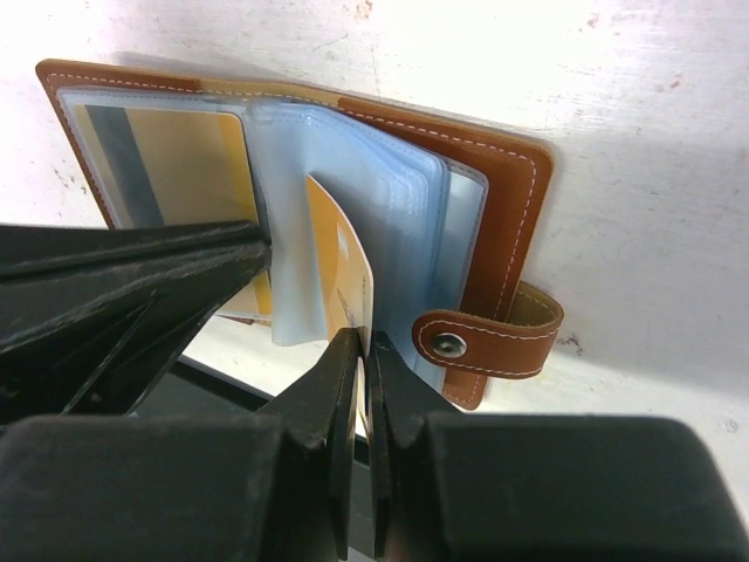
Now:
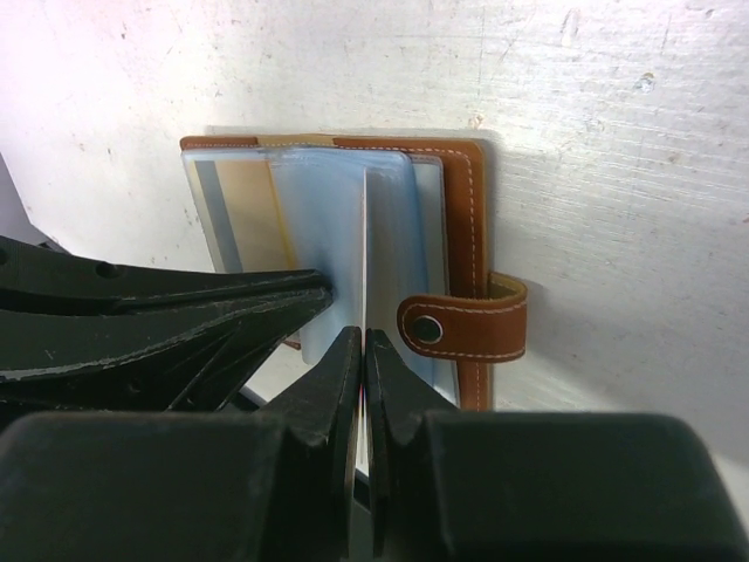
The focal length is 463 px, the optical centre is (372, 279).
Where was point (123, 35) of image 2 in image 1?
out of view
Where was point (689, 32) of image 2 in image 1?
out of view
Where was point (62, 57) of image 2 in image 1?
out of view
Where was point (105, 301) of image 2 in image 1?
out of view
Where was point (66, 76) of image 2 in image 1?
out of view
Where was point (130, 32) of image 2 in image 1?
out of view
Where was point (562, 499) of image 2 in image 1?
on the gripper
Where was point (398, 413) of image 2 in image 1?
on the gripper
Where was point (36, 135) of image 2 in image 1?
out of view
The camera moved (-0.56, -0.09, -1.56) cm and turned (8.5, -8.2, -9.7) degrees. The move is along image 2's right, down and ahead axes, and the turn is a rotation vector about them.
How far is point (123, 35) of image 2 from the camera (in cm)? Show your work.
In image 1: out of view, so can't triangulate
Depth ≈ 24.0 cm
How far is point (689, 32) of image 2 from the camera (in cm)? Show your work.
In image 1: out of view, so can't triangulate
Depth ≈ 9.1 cm
